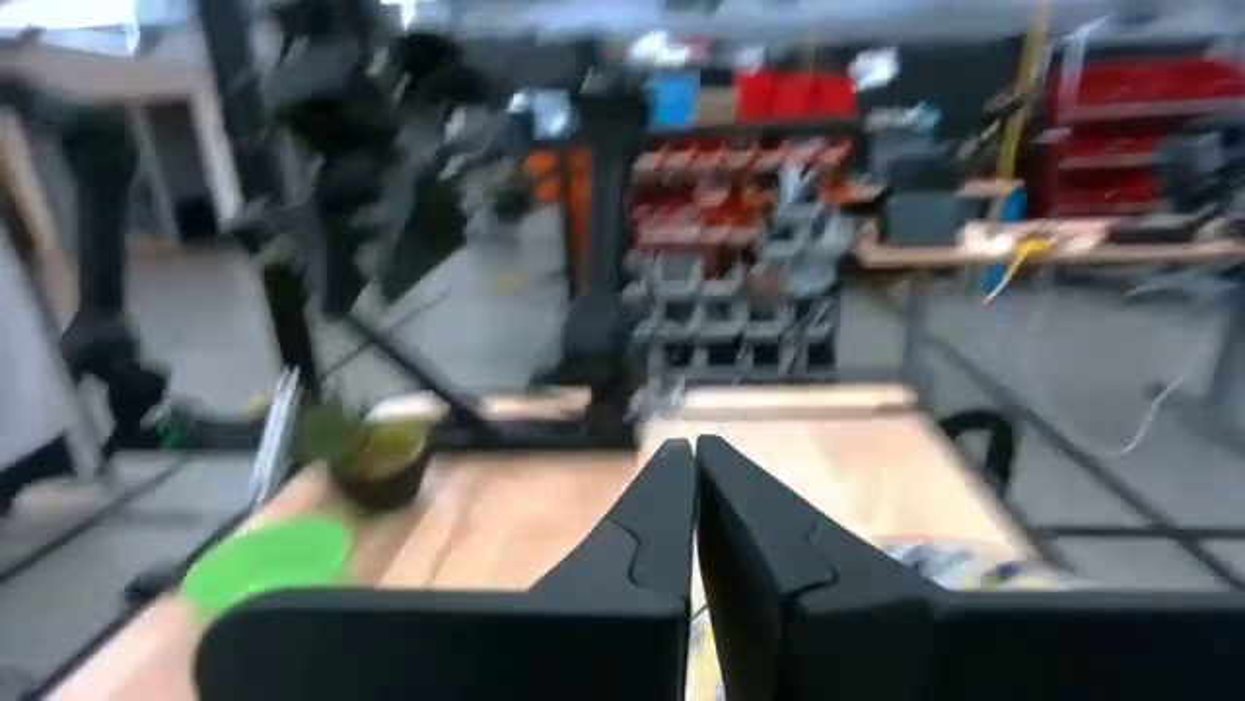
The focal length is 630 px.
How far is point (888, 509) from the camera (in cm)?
61.4
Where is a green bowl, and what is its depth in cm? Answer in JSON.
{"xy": [286, 555], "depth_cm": 52.1}
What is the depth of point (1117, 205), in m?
3.487
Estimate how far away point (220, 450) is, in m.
0.736
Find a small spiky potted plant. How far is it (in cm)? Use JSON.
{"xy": [374, 450], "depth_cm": 58.9}
